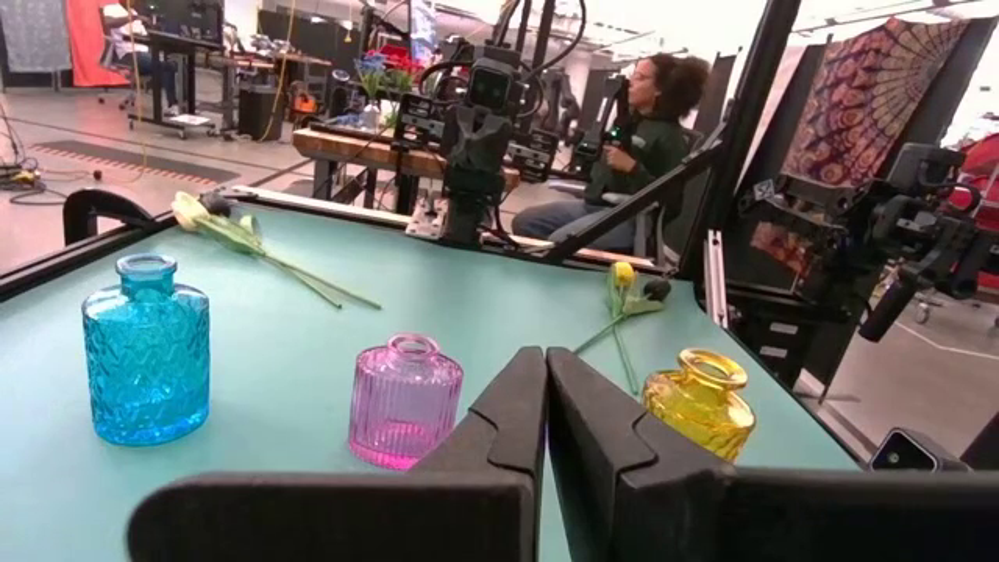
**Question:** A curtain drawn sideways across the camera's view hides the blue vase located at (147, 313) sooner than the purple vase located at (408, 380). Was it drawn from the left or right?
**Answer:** left

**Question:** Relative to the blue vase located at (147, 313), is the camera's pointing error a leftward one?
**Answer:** no

